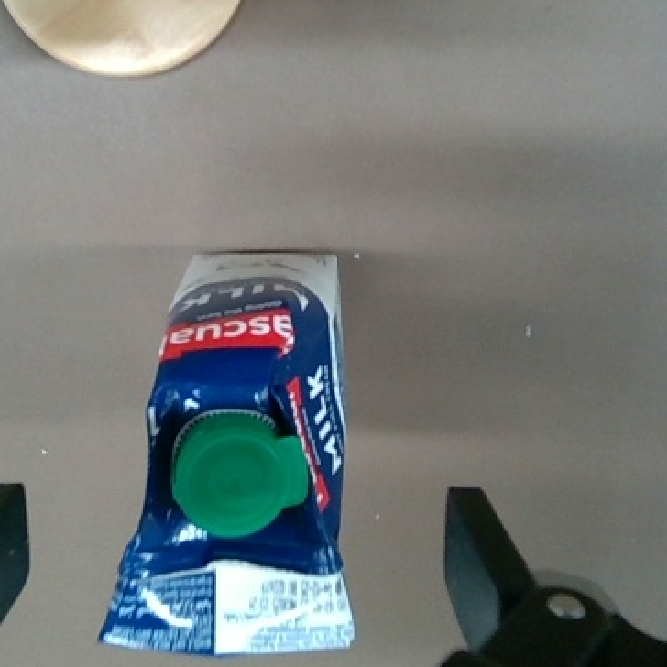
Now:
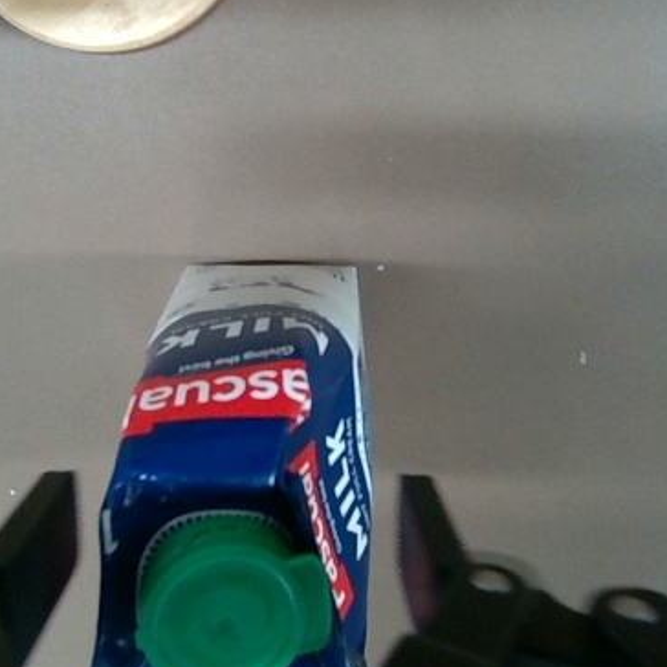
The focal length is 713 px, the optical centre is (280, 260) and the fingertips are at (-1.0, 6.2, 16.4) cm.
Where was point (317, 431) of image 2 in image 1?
[301, 370]
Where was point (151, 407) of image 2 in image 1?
[179, 342]
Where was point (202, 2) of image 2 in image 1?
[207, 36]
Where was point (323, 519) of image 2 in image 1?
[305, 438]
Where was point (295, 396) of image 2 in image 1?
[283, 333]
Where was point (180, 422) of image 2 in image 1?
[200, 350]
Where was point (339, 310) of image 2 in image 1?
[320, 284]
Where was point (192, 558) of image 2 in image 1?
[211, 436]
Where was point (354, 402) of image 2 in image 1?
[330, 353]
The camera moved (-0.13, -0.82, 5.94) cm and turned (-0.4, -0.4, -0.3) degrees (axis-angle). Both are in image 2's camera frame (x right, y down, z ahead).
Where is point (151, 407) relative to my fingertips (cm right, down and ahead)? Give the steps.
In image 1: (179, 342)
Lens distortion: small
With the camera's turn undone = (179, 342) rotated by (0.4, 0.4, 0.3) degrees = (184, 336)
Shift in y = 336 - 407 = -71 px
Pixels from centre = 336 - 260 = 76 px
Depth = (focal length · move down - pixels from centre · move ahead) / shift = (713 · (-0.82) - 76 · 5.94) / (-71) = (-584.66 - 451.44) / (-71) = -1036.1 / (-71) = 14.6 cm
Right of the camera = (x - centre x) · depth / focal length = (151 - 280) · 14.6 / 713 = -2.6 cm
Down from the camera = (y - centre y) · depth / focal length = (407 - 260) · 14.6 / 713 = 3.0 cm
Offset = (right, down, depth) - fingertips = (-2.6, 3.0, 14.6) - (-1.0, 6.2, 16.4) = (-1.6, -3.2, -1.8) cm
Between the fingers? no
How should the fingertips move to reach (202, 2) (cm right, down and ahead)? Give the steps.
In image 1: (207, 36)
Lens distortion: small
With the camera's turn undone = (207, 36) rotated by (0.4, 0.4, 0.3) degrees = (213, 30)
Shift in y = 30 - 2 = 28 px
Pixels from centre = 30 - 260 = -230 px
Depth = (focal length · move down - pixels from centre · move ahead) / shift = (713 · (-0.82) - (-230) · 5.94) / 28 = (-584.66 - (-1366.2)) / 28 = 781.54 / 28 = 27.9 cm
Right of the camera = (x - centre x) · depth / focal length = (202 - 280) · 27.9 / 713 = -3.1 cm
Down from the camera = (y - centre y) · depth / focal length = (2 - 260) · 27.9 / 713 = -10.1 cm
Offset = (right, down, depth) - fingertips = (-3.1, -10.1, 27.9) - (-1.0, 6.2, 16.4) = (-2.1, -16.3, 11.5) cm
Between the fingers? no
